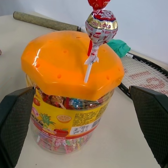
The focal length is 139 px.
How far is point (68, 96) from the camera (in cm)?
16.3
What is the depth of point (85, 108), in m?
0.178
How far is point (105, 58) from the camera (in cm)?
18.1
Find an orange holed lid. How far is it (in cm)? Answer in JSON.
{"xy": [68, 63], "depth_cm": 16.3}
